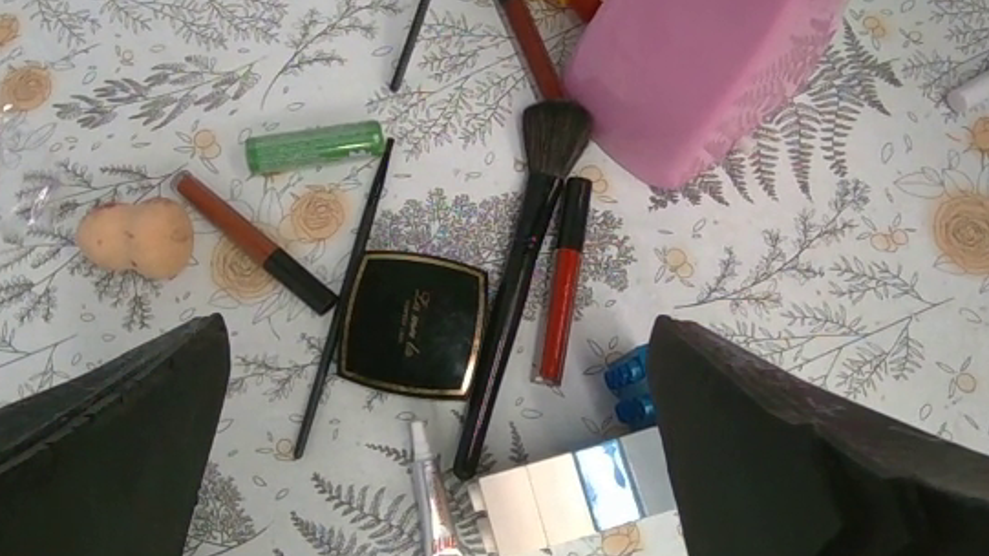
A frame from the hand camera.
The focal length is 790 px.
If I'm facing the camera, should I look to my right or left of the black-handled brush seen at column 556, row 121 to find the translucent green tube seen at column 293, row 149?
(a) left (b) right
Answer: b
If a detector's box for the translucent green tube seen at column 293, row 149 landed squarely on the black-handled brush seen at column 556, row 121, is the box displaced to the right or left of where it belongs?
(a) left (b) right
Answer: b
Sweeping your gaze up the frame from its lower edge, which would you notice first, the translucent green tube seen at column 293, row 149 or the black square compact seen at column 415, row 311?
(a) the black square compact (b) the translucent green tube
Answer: a
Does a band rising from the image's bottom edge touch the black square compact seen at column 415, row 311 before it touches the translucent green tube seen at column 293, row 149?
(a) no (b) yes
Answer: b
